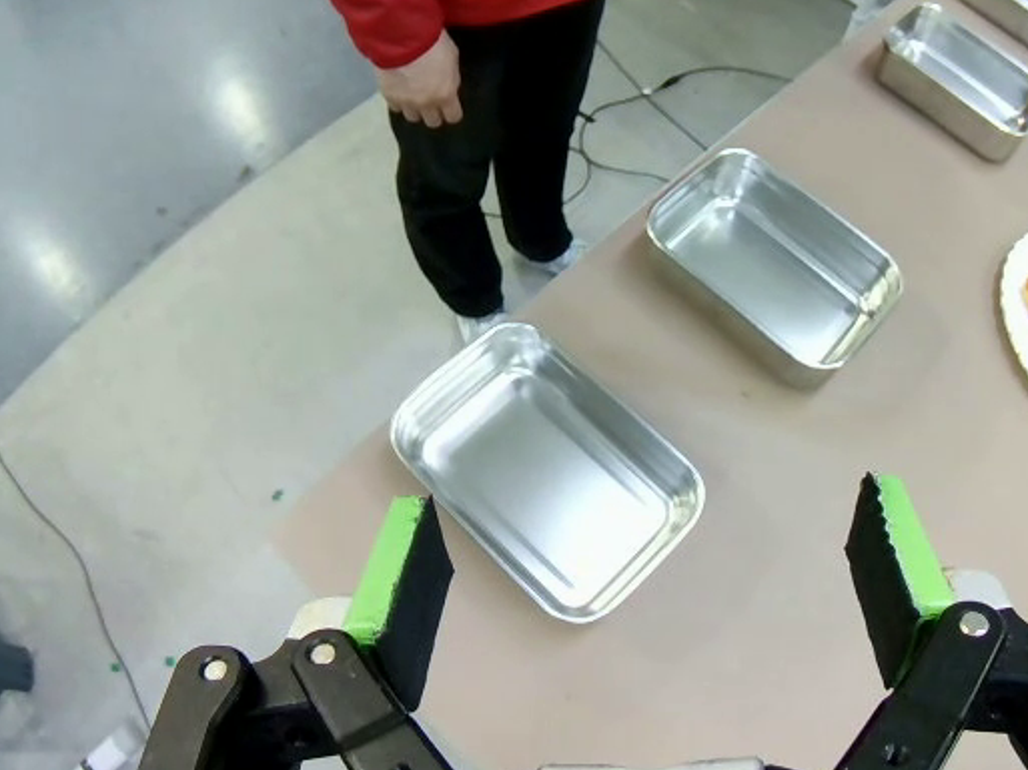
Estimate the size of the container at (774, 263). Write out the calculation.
True size ≈ 19.0 cm
Opposite edges: (682, 180), (863, 342)
Size in the image = √((863 - 682)² + (342 - 180)²) = 243 px
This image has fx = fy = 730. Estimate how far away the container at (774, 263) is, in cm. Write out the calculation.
Distance from the camera = focal length × true size / size in the image = 730 × 19.0 / 243 = 57.1 cm
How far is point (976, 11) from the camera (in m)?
0.800
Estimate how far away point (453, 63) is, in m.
0.739
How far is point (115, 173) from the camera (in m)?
1.715
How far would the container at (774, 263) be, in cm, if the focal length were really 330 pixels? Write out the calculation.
Distance from the camera = focal length × true size / size in the image = 330 × 19.0 / 243 = 25.8 cm
